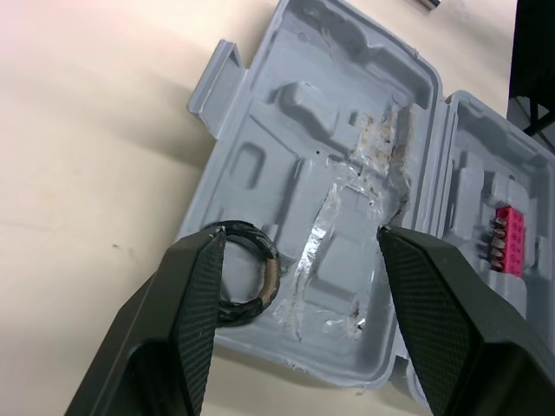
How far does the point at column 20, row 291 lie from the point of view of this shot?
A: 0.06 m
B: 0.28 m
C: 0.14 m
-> C
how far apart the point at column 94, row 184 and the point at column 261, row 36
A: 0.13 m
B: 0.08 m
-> A
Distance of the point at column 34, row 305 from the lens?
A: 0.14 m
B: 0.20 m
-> A
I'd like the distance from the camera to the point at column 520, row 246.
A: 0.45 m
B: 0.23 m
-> B
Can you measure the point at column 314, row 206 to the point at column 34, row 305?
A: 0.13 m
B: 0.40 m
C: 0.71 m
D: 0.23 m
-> A
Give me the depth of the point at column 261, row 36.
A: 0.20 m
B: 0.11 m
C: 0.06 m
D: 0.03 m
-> A
